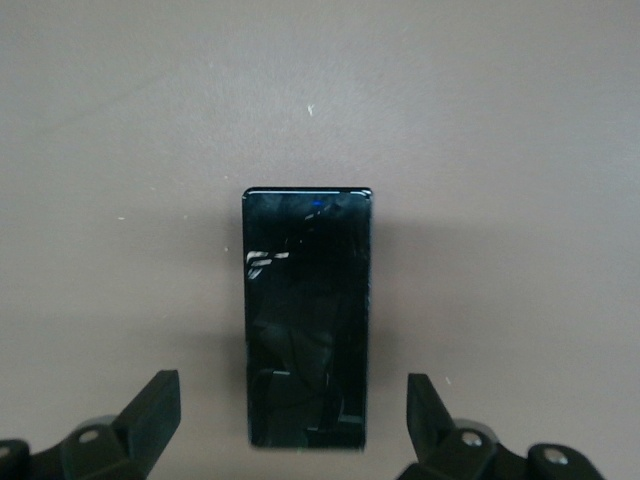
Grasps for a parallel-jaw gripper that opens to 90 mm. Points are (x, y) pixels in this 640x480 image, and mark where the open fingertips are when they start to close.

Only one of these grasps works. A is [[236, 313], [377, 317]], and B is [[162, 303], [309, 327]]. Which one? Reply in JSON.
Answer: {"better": "A", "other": "finger_hits_object"}

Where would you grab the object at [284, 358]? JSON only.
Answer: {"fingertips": [[230, 317], [385, 317]]}

